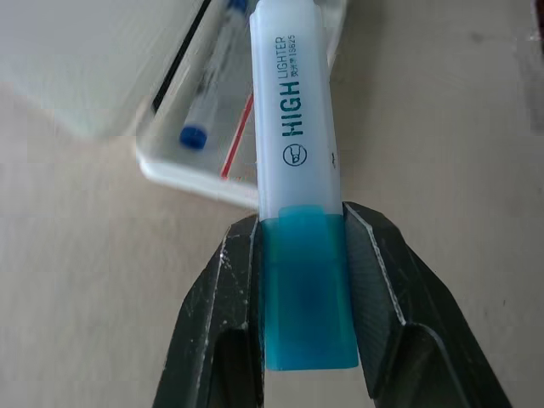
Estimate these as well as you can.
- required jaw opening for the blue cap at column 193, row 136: 0.014 metres
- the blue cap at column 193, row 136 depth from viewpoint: 0.176 metres
